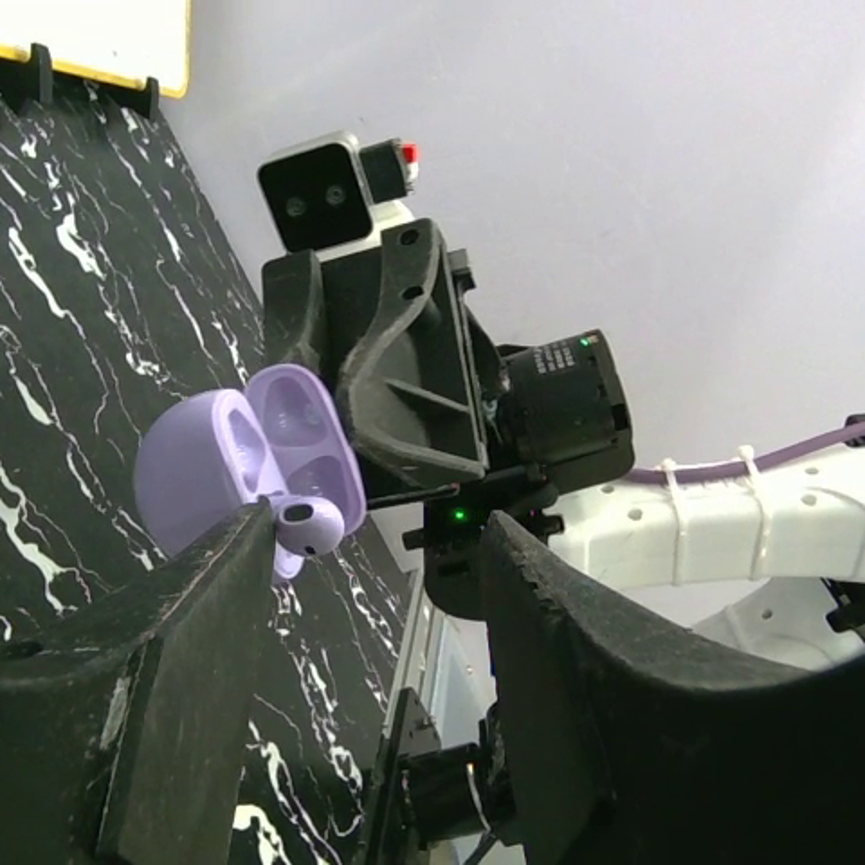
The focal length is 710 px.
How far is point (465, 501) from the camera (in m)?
0.356
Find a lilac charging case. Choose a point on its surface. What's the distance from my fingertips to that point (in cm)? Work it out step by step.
Where the fingertips would meet: pixel (373, 527), depth ~ 14.9 cm
Lilac charging case: pixel (224, 449), depth ~ 15.4 cm
Forward = object depth - fingertip depth = 15.4 - 14.9 = 0.5 cm
Right of the fingertips ~ -3.2 cm
Down from the fingertips ~ -1.6 cm
Distance = sqrt(forward**2 + right**2 + down**2) = sqrt(0.5**2 + (-3.2)**2 + (-1.6)**2) = 3.6 cm
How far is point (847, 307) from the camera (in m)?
0.622
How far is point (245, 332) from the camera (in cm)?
60.9
